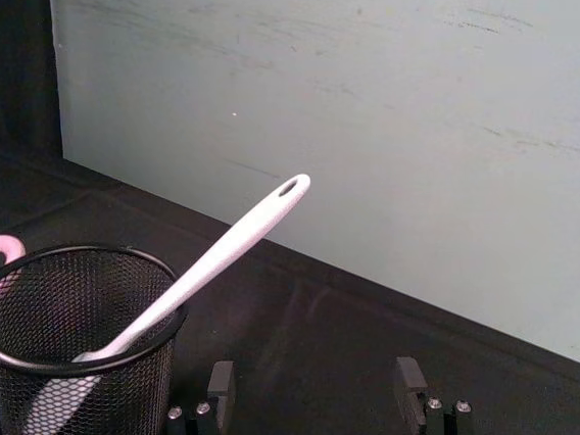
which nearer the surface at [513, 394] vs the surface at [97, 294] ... The surface at [97, 294]
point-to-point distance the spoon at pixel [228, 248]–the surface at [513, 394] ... 30.1 cm
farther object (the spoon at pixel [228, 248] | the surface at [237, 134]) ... The surface at [237, 134]
